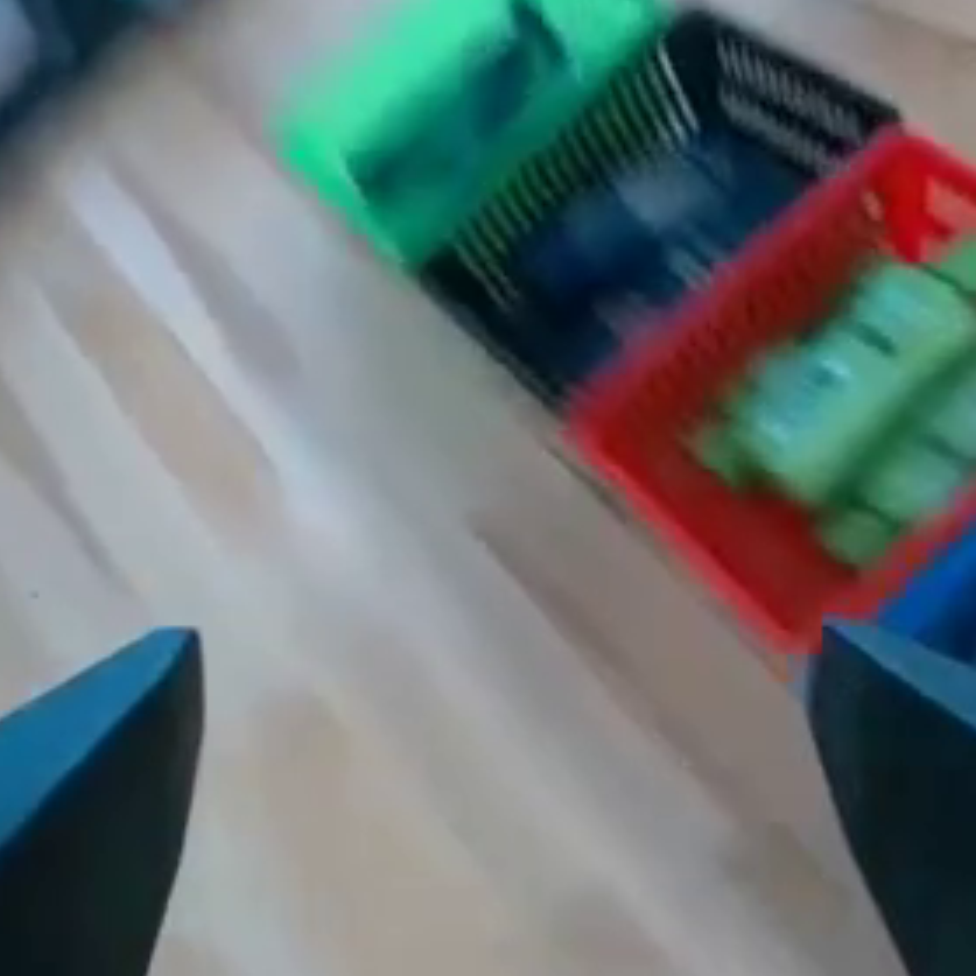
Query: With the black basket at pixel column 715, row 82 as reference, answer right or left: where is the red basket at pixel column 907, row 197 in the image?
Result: right
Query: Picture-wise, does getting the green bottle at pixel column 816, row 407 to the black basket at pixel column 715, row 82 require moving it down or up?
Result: up
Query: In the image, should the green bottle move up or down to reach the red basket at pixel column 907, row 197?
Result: up
